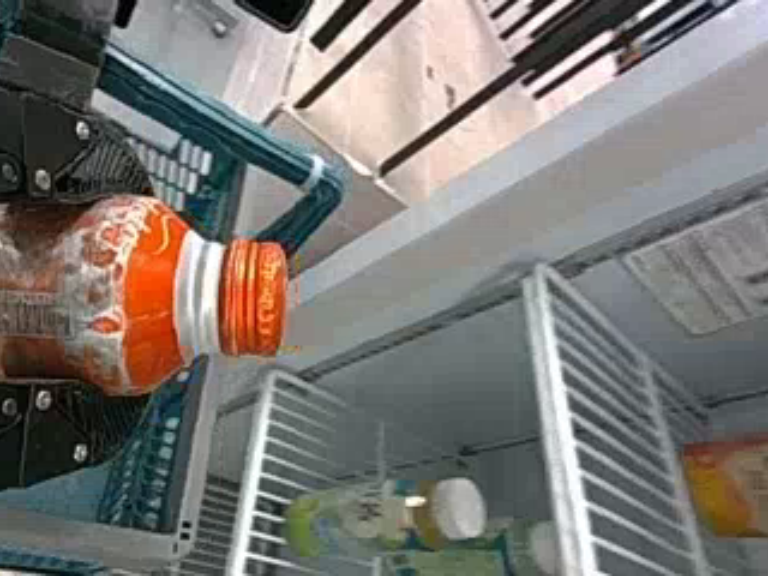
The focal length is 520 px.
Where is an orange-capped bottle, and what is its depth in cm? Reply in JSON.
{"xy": [142, 289], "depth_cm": 13.5}
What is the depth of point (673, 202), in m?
0.32
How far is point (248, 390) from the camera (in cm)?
60.9
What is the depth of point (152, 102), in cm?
28.5
